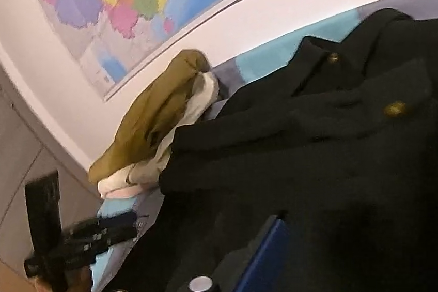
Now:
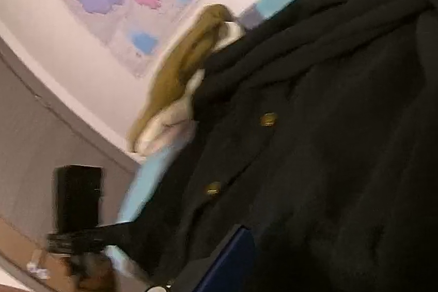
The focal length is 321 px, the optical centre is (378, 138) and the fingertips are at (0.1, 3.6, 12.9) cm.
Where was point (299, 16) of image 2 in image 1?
[297, 138]
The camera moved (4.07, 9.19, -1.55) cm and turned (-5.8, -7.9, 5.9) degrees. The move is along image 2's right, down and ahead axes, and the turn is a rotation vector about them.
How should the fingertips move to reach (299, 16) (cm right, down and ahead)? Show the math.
Same point in image 1: (297, 138)
Lens distortion: too large to triangulate
Estimated depth ≈ 28.5 cm
Right of the camera ≈ -7.5 cm
Down from the camera ≈ -11.7 cm
From the fingertips = (right, down, depth) − fingertips = (-7.5, -11.7, 28.5) − (0.1, 3.6, 12.9) = (-7.6, -15.3, 15.6) cm
Would the fingertips close on that exact spot? no
